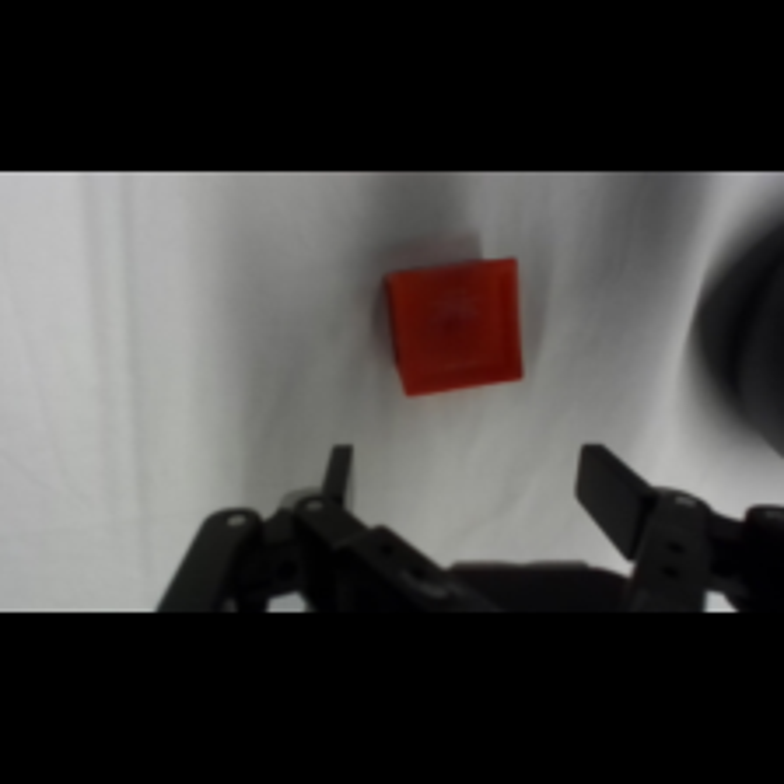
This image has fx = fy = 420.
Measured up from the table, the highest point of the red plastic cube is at 52 millimeters.
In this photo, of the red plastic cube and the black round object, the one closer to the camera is the red plastic cube.
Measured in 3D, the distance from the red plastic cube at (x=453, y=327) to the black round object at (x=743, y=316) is 182 millimeters.
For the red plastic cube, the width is 55 millimeters.
